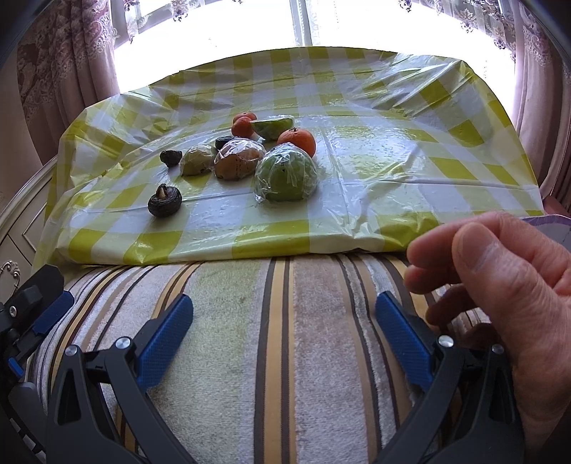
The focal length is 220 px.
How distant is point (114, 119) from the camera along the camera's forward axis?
14.75 inches

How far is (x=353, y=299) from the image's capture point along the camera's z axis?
0.399 feet

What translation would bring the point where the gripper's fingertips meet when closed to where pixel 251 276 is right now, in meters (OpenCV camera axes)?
(-0.023, -0.009, 0.014)

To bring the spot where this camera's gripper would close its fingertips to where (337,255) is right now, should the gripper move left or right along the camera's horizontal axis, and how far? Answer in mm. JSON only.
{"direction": "right", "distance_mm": 36}

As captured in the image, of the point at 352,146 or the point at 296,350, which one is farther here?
the point at 352,146

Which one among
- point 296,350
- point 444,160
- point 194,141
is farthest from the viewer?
point 194,141

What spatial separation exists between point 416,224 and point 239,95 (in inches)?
22.08

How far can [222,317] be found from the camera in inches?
4.61

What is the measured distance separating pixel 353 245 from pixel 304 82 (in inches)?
21.09

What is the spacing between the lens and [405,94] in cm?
35.6

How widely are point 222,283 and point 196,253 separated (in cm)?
4.2

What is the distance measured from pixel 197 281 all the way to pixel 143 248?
0.083m

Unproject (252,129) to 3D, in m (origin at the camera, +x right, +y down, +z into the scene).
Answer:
(-0.052, -0.166, 0.314)

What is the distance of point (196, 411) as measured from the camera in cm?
7.0

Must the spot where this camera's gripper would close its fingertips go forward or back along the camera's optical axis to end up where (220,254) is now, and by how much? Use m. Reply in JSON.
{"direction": "forward", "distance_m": 0.032}

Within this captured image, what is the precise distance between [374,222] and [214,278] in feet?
0.422

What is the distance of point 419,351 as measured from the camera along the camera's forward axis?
0.063 meters

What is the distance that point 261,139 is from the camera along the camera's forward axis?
31.6 centimetres

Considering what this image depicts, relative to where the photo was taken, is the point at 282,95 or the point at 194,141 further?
the point at 282,95

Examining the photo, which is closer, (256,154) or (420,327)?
(420,327)

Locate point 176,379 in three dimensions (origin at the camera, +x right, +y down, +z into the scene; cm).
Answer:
(-5.4, 7.2, 8.2)

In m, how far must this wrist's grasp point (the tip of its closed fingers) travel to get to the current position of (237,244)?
0.059

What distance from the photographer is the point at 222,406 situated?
0.243 ft

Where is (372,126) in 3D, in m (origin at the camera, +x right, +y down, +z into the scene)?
(0.147, -0.185, 0.321)

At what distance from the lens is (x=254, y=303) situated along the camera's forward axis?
0.411 ft

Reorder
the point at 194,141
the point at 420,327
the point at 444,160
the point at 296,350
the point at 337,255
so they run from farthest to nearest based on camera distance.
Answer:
the point at 194,141 > the point at 444,160 > the point at 337,255 > the point at 296,350 > the point at 420,327

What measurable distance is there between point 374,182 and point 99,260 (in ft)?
0.977
